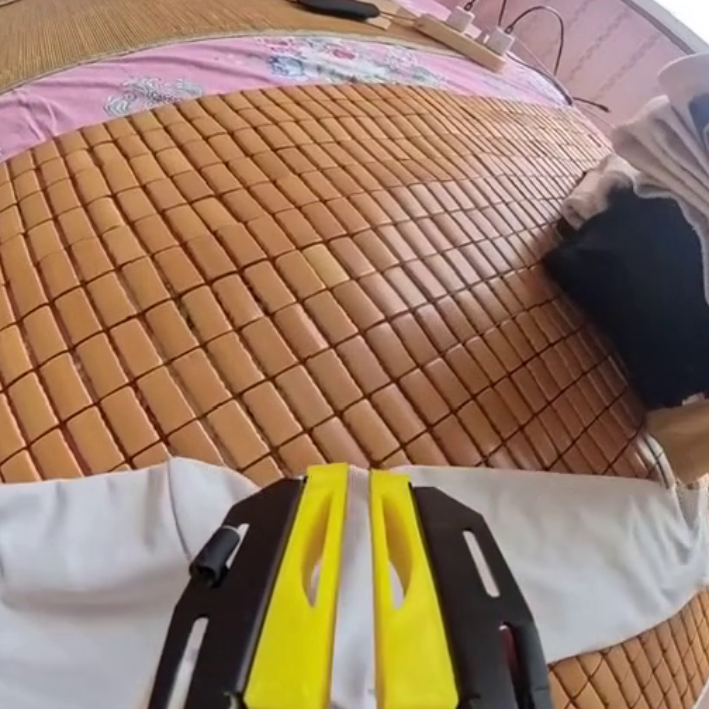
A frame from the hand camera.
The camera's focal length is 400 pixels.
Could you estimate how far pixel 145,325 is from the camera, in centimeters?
Approximately 24.9 centimeters.
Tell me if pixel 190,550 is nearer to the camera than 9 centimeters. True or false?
False.
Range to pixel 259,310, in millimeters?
Close to 280 millimeters.
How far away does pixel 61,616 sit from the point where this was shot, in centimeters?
Roughly 14.6 centimeters.
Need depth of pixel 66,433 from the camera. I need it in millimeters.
The depth is 200 millimeters.
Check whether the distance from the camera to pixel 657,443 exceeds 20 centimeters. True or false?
True.
